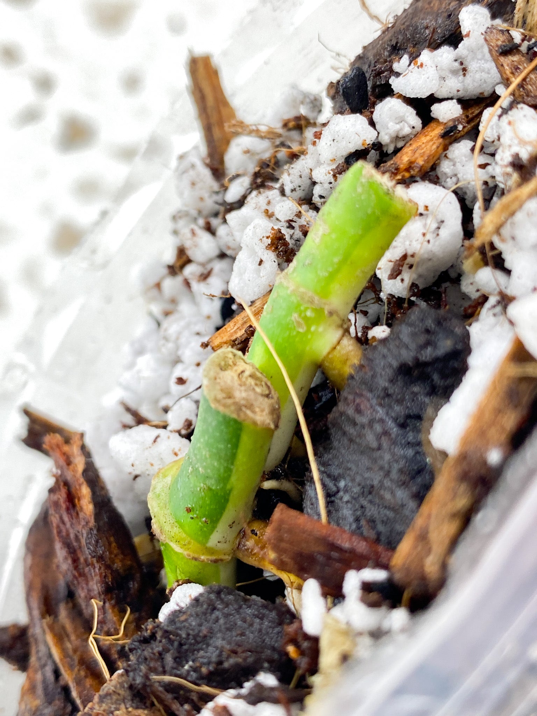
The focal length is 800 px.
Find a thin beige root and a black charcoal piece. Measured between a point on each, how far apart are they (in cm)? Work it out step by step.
Thin beige root: pixel (298, 412), depth ~ 8.5 cm
Black charcoal piece: pixel (389, 426), depth ~ 8.2 cm
Difference in the image plane ~ 0.9 cm
Depth difference = 8.5 - 8.2 = 0.3 cm
Distance = sqrt(difference in the image plane**2 + depth difference**2) = sqrt(0.9**2 + 0.3**2) = 0.9 cm
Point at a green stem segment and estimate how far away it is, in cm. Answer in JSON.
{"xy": [301, 351], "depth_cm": 8.6}
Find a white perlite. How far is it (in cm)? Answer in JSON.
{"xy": [474, 377], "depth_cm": 7.5}
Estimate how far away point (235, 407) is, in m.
0.08
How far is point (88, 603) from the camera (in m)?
0.11
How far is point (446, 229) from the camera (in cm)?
9.0
